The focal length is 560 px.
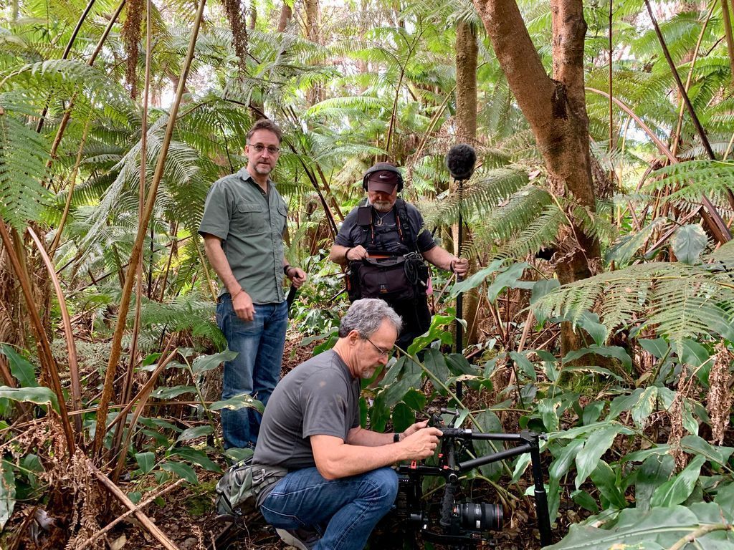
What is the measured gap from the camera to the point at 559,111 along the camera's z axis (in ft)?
7.58

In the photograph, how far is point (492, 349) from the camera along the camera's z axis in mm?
3607

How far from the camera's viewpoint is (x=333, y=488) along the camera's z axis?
2.05 m

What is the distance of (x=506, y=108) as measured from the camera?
4.01 meters

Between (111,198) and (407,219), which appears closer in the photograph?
(111,198)

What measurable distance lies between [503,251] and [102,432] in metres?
1.60

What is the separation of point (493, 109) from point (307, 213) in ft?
13.7

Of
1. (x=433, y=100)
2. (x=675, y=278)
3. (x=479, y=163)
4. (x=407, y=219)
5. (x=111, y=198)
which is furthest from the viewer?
(x=433, y=100)

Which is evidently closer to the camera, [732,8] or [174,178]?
[732,8]

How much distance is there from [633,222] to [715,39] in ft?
6.75

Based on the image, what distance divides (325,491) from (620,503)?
101 cm

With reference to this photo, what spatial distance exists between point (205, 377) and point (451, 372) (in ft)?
6.43

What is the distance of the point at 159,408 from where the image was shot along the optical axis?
11.8 feet

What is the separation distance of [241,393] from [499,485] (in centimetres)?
128

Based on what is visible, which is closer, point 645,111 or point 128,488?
point 128,488

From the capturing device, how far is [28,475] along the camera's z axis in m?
2.23

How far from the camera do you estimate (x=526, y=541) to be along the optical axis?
7.67 ft

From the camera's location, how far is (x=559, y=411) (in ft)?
7.53

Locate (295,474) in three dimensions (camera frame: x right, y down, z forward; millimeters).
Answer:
(-270, 755, 2104)

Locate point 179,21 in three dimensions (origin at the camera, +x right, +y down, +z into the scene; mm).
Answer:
(-1813, -2451, 5383)

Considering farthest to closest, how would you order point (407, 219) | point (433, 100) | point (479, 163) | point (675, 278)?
point (433, 100), point (479, 163), point (407, 219), point (675, 278)

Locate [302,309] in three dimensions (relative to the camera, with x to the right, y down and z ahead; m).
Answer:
(-0.67, 0.36, 5.73)

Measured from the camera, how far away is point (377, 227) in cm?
311
